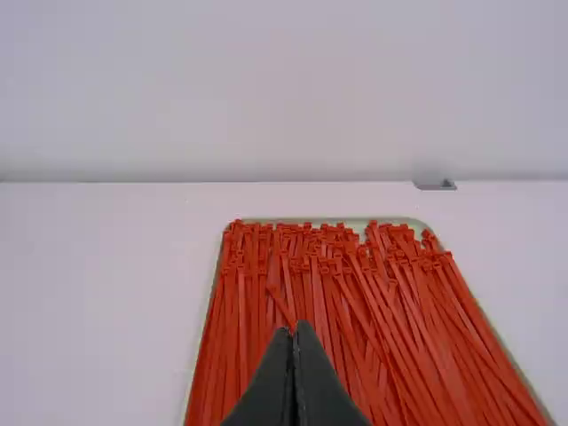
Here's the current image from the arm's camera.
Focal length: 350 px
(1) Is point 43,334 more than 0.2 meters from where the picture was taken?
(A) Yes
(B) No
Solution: (A) Yes
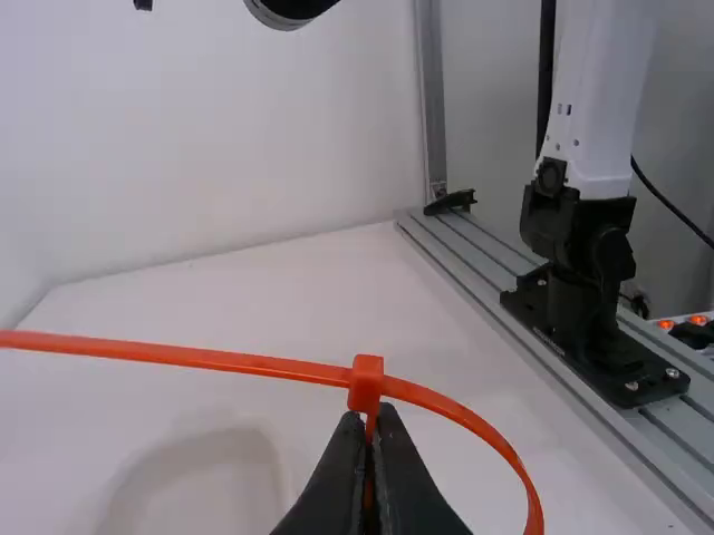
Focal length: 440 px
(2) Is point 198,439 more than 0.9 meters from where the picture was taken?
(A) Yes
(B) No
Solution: (B) No
